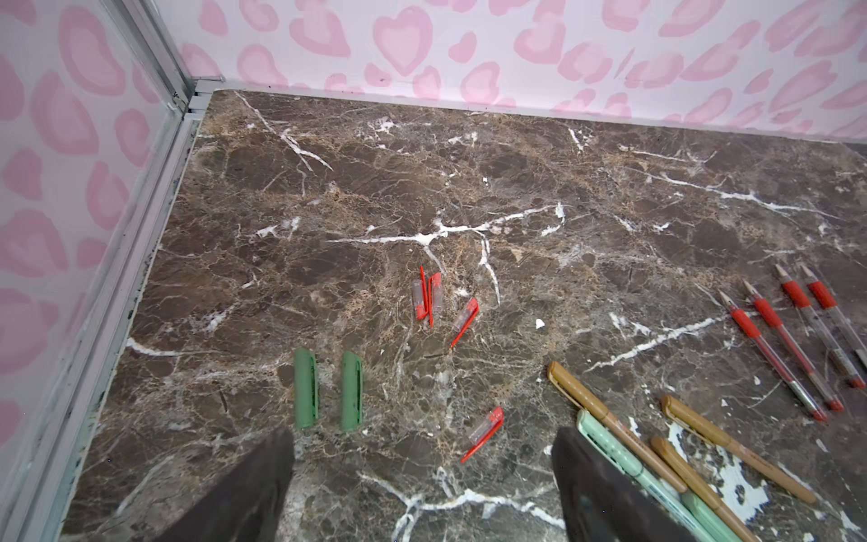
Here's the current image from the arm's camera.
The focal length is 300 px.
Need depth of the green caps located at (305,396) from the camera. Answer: 24.2 cm
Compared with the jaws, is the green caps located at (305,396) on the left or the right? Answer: left
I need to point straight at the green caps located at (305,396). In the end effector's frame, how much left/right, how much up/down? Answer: left 9.4 cm, down 10.5 cm
